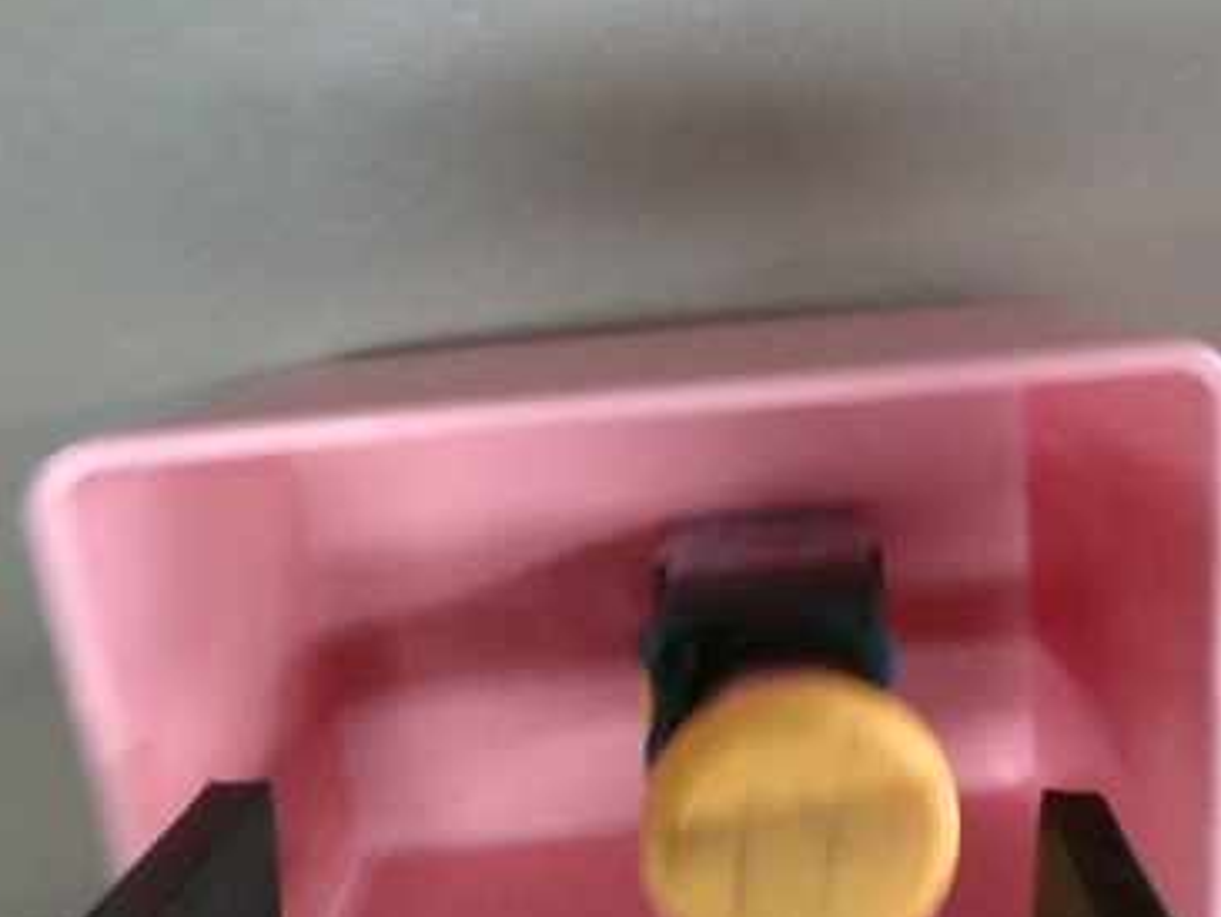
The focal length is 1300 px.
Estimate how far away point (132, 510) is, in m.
0.16
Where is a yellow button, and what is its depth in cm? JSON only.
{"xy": [801, 814], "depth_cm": 15.4}
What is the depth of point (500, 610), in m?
0.23
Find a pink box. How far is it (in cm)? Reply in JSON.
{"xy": [356, 590], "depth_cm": 22.8}
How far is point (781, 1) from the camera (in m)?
0.21
